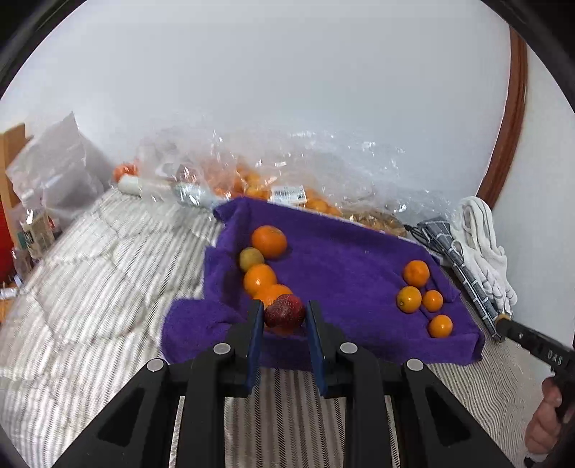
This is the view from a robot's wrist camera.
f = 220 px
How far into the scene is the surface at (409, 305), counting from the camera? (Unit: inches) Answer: ~9.1 inches.
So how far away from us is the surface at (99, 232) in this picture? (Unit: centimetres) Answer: ~20.8 centimetres.
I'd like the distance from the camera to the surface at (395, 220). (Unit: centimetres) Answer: ~42.5 centimetres.
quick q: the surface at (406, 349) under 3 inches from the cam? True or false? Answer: False.
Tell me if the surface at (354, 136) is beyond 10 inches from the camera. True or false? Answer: True.
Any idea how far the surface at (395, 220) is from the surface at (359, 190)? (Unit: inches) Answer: ~4.4 inches.
